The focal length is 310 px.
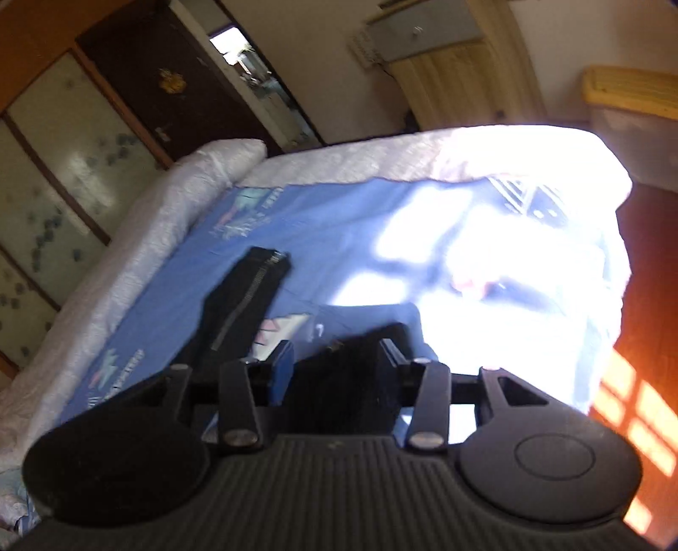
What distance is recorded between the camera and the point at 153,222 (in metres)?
0.900

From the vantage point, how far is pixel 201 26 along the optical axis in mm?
2070

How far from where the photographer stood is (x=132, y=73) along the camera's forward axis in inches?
66.71

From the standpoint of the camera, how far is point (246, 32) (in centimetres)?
165.3

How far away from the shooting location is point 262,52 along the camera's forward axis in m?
1.766

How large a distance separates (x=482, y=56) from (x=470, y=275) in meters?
0.805

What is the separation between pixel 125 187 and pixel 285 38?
1462 mm

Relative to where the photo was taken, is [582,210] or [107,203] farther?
[107,203]

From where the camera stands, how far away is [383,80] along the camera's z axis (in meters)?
1.409

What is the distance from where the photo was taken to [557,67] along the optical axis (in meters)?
0.734

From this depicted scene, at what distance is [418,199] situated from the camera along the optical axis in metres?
0.376

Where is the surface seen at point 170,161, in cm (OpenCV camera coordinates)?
(-119.1, -80.5, 196.4)

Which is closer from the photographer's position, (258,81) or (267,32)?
(267,32)

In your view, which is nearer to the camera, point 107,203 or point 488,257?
point 488,257

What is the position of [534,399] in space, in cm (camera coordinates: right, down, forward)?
(5.3, 3.4, 6.7)

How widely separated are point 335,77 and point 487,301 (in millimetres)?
1811

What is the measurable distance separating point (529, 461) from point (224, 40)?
3459 millimetres

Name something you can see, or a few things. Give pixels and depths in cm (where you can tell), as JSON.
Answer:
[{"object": "sheet", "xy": [339, 216], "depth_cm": 47.0}, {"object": "zip", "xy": [242, 305]}, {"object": "wardrobe", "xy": [51, 178]}, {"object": "red floor", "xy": [644, 339]}]
